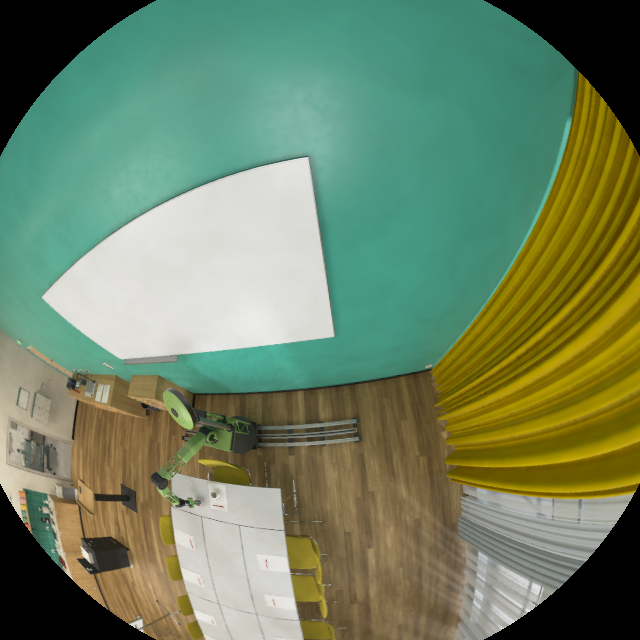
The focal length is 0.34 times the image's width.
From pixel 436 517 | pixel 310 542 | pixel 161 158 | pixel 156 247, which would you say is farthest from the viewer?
pixel 436 517

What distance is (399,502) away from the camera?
180.6 cm

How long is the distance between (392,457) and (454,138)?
2.879 m

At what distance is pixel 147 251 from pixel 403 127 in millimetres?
1157

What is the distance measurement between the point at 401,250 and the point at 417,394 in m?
2.232

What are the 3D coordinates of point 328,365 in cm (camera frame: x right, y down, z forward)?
(8.3, 44.5, 208.5)

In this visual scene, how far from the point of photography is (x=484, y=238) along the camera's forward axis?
2.845 feet

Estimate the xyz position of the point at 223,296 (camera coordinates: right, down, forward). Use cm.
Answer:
(-52.0, -12.7, 108.4)

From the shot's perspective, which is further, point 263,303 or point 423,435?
point 423,435

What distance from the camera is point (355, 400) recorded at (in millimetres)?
2613

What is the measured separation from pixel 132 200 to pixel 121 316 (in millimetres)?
987

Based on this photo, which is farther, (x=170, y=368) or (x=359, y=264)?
(x=170, y=368)

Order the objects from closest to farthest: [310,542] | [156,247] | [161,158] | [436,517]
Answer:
[161,158], [156,247], [310,542], [436,517]

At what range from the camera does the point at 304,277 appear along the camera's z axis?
3.384 ft

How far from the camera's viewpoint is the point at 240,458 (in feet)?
7.610

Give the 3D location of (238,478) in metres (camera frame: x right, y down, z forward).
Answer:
(-0.888, 1.727, 1.802)

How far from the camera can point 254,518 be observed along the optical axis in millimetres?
1345

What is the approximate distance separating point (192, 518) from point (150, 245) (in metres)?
2.554

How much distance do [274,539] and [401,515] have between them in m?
1.504

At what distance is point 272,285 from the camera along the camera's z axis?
3.468ft

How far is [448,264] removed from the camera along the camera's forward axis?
1035mm

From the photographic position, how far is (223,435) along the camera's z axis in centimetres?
177.4

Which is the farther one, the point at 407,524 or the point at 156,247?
the point at 407,524
